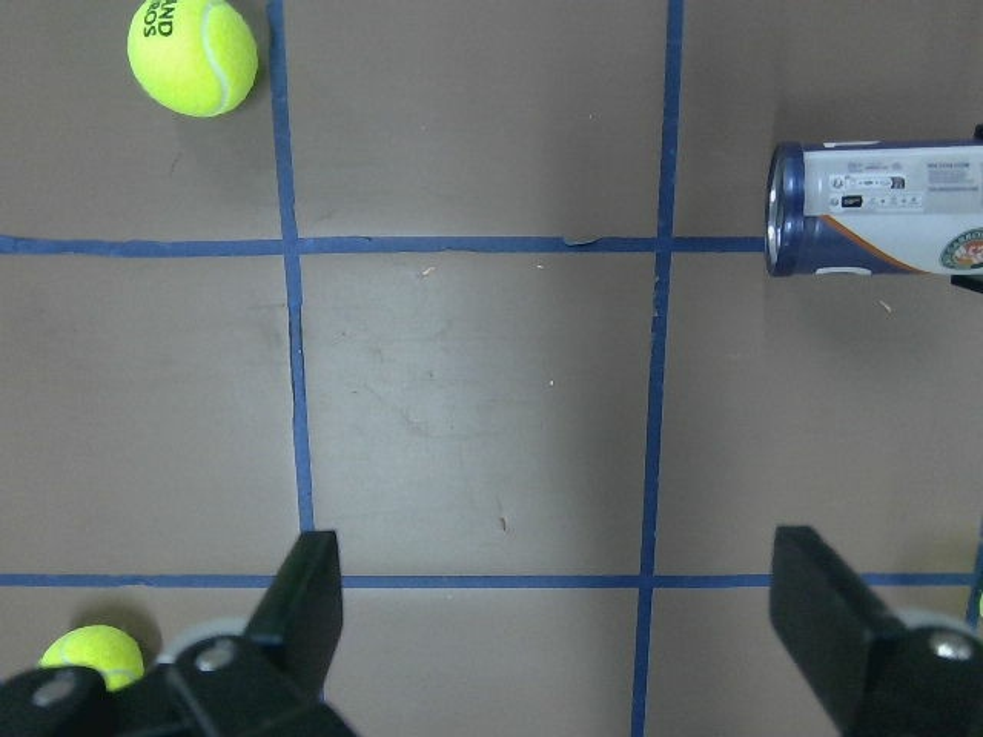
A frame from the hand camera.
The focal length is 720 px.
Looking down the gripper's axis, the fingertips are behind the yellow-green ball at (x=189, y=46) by 25.4 cm.
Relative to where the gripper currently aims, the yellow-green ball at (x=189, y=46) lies 18.4 cm to the left and 15.8 cm up.
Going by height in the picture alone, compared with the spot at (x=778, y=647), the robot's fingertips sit higher.
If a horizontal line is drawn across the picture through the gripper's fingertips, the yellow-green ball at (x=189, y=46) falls above it.
